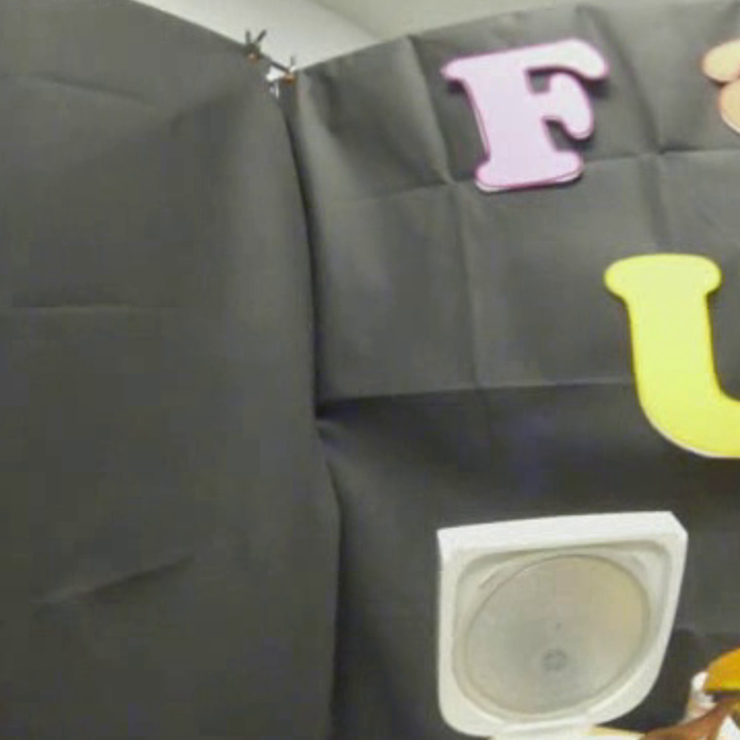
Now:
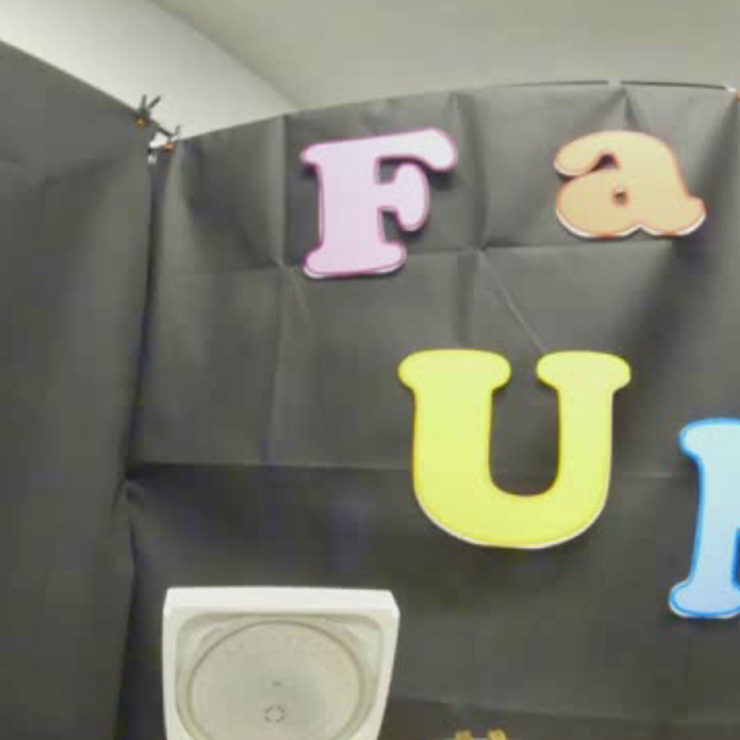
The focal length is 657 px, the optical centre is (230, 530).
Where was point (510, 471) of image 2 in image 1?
[736, 377]
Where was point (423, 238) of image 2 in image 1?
[595, 145]
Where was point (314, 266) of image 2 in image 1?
[487, 180]
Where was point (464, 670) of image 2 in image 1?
[701, 596]
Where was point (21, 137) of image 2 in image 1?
[140, 72]
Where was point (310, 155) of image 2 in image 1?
[451, 71]
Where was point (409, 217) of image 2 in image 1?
[575, 125]
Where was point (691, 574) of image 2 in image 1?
out of view
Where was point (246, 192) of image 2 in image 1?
[391, 113]
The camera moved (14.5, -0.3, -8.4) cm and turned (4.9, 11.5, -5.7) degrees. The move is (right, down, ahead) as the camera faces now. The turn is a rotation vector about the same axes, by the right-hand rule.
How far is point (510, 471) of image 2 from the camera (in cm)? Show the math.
Match in image 1: (736, 377)
Lens distortion: too large to triangulate
Estimated depth ≈ 95.6 cm
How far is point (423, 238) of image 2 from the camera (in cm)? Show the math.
Match in image 1: (595, 145)
Lens distortion: too large to triangulate
Estimated depth ≈ 101.9 cm
